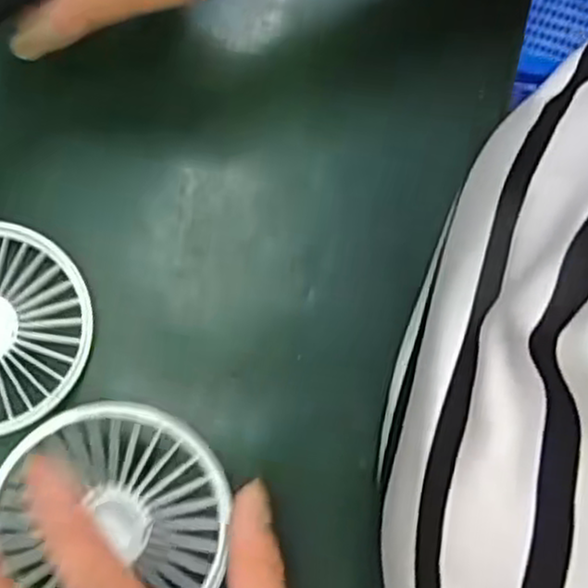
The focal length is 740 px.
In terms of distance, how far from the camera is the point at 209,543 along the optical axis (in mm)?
275

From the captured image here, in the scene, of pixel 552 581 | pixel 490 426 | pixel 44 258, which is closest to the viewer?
pixel 552 581

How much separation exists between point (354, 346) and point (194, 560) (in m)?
0.110

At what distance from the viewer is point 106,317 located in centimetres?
30.4

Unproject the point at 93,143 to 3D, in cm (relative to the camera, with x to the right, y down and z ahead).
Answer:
(-9.5, -7.1, 34.0)

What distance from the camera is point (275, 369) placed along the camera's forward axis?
312mm

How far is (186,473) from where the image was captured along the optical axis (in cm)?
27.5

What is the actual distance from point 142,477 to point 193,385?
0.155 feet

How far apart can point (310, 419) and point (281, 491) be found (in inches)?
1.29

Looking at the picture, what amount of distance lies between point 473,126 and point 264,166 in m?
0.100

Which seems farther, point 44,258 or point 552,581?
point 44,258

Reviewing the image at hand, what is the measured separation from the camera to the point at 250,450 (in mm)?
297

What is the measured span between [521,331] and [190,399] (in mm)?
134

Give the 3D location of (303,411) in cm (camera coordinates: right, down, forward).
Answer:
(0.3, 4.9, 30.8)

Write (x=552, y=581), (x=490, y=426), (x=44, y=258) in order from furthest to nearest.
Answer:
(x=44, y=258), (x=490, y=426), (x=552, y=581)

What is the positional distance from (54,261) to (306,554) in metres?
0.157

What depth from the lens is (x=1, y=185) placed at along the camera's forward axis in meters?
0.331

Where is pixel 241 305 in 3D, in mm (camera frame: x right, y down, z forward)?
(-23, 5, 317)

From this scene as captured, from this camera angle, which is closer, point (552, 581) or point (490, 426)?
point (552, 581)

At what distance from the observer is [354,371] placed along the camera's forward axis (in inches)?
12.52

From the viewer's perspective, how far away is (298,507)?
0.291 metres

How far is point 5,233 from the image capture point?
0.303 meters
